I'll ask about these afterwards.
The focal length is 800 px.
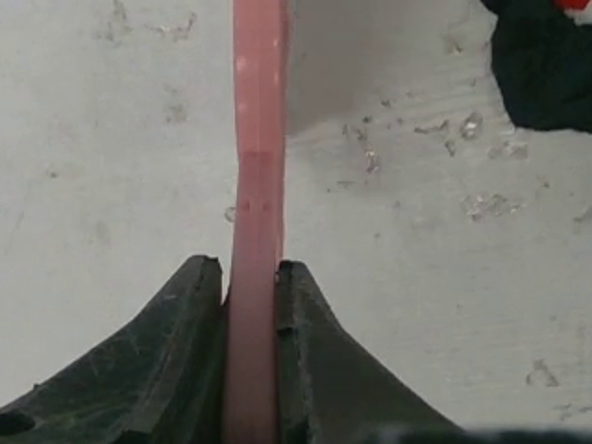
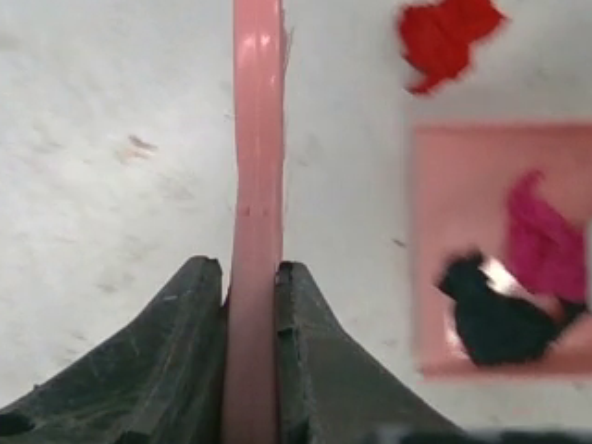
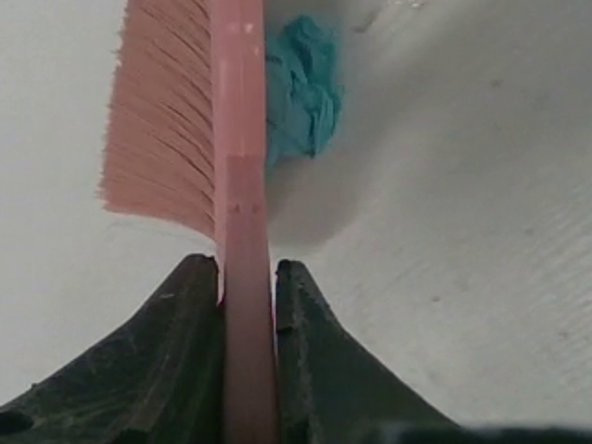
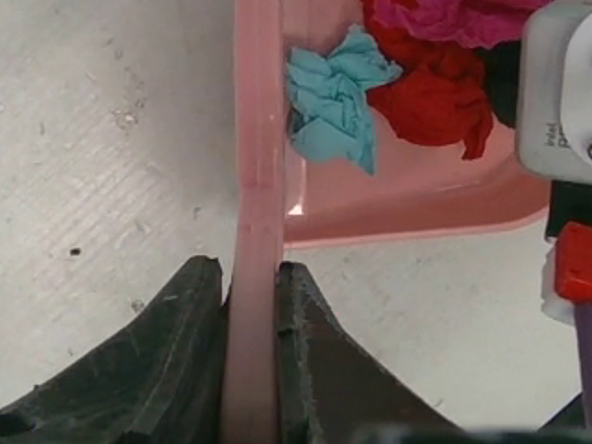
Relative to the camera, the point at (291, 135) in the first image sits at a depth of 30.6 centimetres.
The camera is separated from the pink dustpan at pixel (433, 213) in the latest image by 32.2 centimetres.
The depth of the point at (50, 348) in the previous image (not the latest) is 30.3 centimetres.
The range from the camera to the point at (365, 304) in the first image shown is 33.3 centimetres.
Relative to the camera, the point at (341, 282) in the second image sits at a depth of 47.1 centimetres.
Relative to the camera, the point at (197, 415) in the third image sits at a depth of 8.8 centimetres.
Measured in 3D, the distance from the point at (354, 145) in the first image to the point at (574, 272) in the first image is 9.9 centimetres.
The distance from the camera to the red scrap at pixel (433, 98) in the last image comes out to 29.3 centimetres.
